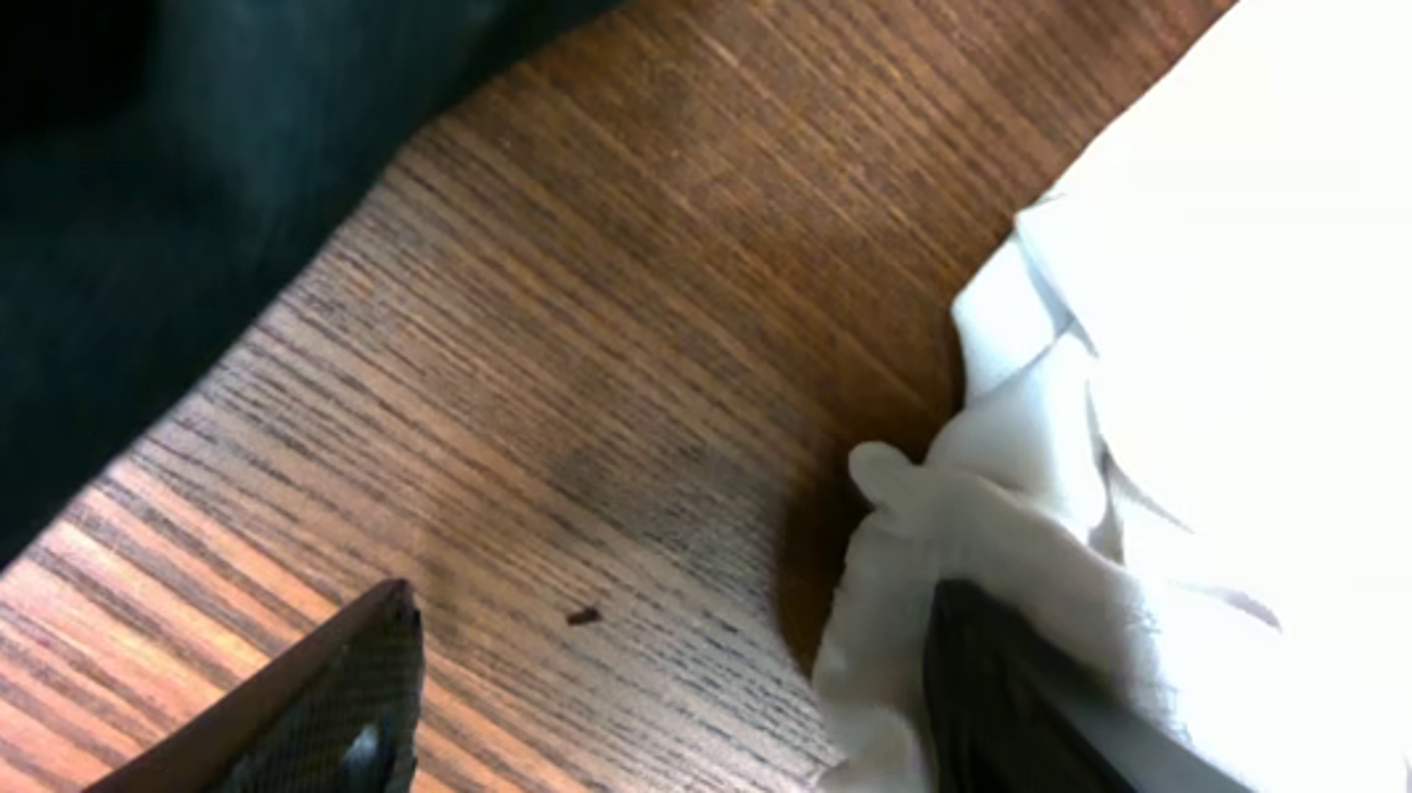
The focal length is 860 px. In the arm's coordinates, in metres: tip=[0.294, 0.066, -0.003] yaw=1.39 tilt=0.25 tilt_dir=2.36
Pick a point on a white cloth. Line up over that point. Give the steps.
White cloth: pixel (1217, 479)
Where the gripper would land: (660, 571)
Offset right in the image: about 0.067 m
Offset up in the image: about 0.012 m
Image right, in the arm's axes = (cos(yaw), sin(yaw)) = (cos(1.39), sin(1.39)) = (0.180, 0.984)
Image up, in the arm's axes = (-sin(yaw), cos(yaw)) = (-0.984, 0.180)
Move = offset right * image right + offset up * image up = 0.067 * (0.180, 0.984) + 0.012 * (-0.984, 0.180) = (0.000, 0.068) m
Goal = tip + move = (0.294, 0.066) + (0.000, 0.068) = (0.294, 0.134) m
Length of the move = sqrt(0.000^2 + 0.068^2) = 0.068 m
Lined up to begin with (within 0.02 m)? 0.068 >= 0.02, so no
